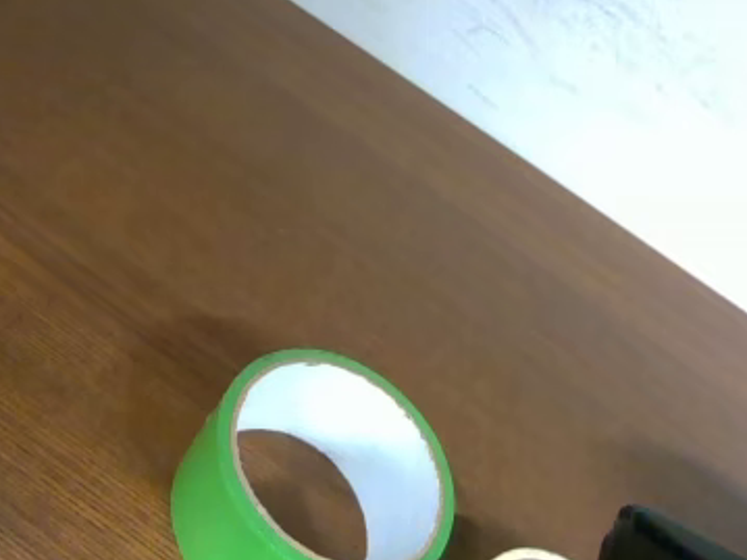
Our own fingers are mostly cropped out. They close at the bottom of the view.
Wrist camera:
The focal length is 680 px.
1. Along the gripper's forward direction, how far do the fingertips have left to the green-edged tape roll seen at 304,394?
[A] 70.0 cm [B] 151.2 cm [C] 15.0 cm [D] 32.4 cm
C
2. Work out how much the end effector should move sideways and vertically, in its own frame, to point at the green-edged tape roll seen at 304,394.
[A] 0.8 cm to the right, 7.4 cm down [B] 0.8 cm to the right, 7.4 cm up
A
